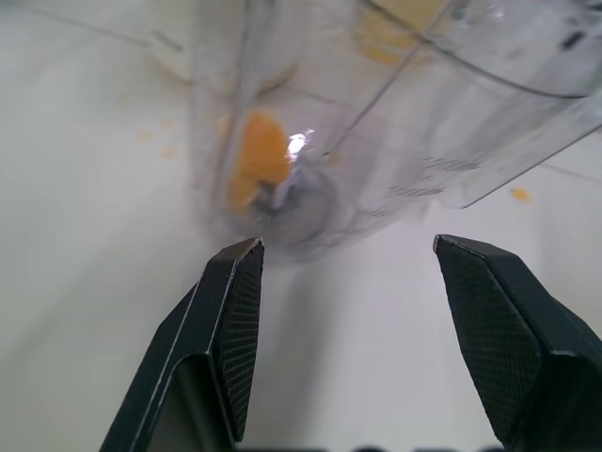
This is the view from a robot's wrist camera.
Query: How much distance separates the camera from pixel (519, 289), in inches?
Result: 2.7 in
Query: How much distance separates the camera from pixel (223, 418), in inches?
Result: 2.5 in
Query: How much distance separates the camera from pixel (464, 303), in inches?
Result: 3.4 in
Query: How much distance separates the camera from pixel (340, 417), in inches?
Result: 6.8 in
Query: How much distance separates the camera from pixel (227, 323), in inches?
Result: 2.6 in
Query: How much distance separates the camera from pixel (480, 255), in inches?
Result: 3.0 in
